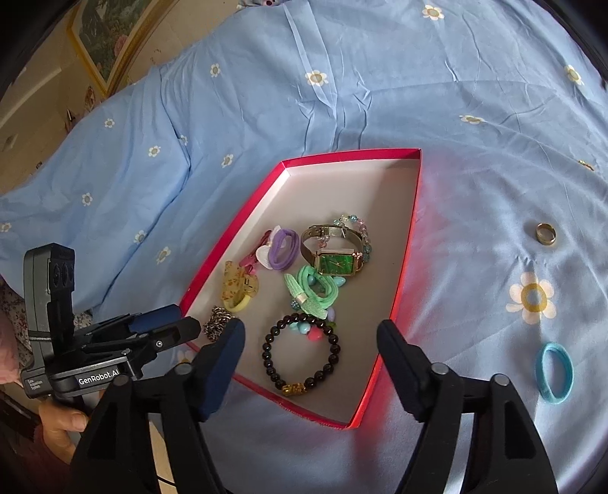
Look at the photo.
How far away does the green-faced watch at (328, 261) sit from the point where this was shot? Approximately 7.4 in.
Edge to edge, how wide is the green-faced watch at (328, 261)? Approximately 2.2 in.
